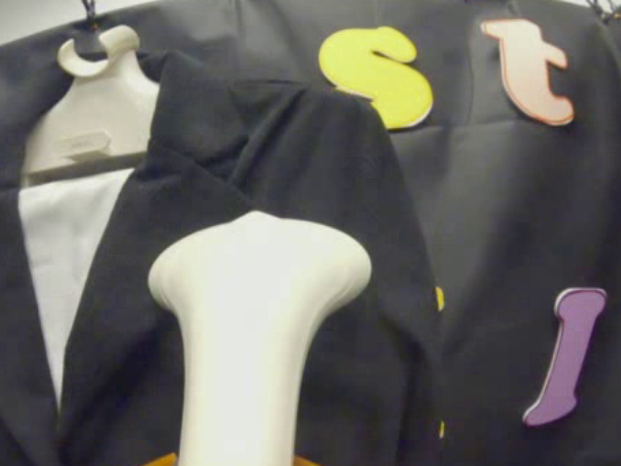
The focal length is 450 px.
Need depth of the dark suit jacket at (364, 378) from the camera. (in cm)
approximately 23.4 centimeters
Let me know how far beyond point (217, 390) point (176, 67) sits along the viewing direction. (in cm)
approximately 17.3 centimeters
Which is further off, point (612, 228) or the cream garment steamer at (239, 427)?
point (612, 228)
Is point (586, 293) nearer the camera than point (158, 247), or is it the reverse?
point (158, 247)
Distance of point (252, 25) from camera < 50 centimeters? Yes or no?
no
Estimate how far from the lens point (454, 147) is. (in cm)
approximately 75.8 centimeters
